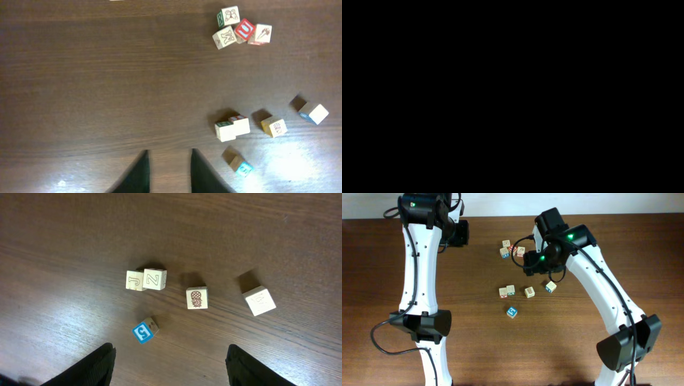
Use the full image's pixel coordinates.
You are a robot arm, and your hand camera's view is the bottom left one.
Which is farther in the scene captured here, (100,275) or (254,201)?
(100,275)

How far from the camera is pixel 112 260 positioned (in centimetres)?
31.8

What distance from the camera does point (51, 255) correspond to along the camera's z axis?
351mm

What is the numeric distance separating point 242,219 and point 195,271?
102mm

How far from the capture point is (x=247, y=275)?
0.264 metres

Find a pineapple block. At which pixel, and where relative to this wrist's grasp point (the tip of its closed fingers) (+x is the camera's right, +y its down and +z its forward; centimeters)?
(197, 298), offset (4.2, -2.1, 16.3)

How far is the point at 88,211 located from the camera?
31.6cm

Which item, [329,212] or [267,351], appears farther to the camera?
[267,351]

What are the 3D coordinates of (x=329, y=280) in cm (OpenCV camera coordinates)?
(22.3, -1.2, 23.9)

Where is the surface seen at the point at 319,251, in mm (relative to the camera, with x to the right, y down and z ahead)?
(207, -52, 238)

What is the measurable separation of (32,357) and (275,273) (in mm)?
537

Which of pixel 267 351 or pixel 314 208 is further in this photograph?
pixel 267 351

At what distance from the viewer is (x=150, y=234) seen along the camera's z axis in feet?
0.963

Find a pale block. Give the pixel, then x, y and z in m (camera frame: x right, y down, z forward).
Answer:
[260,301], at (0.124, 0.016, 0.236)

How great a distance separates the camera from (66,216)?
32.9 cm

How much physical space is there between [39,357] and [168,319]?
335 millimetres

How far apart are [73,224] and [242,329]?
358mm

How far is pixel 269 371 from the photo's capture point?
2.51 inches

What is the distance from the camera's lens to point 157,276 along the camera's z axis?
26.9 centimetres
